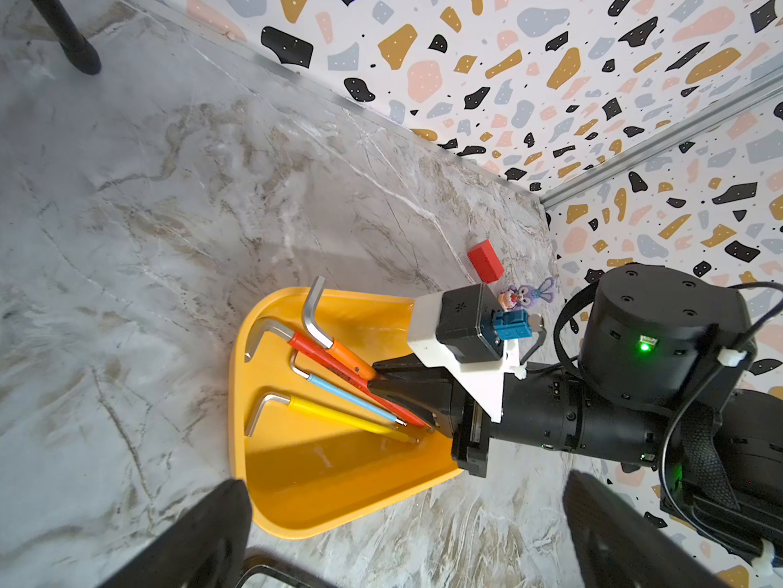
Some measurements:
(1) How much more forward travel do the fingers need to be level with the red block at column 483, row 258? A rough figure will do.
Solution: about 42cm
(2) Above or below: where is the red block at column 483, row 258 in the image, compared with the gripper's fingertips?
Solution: above
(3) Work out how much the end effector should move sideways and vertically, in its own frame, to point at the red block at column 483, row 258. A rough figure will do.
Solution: 12cm to the right, 8cm down
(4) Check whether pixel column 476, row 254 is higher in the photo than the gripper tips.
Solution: yes
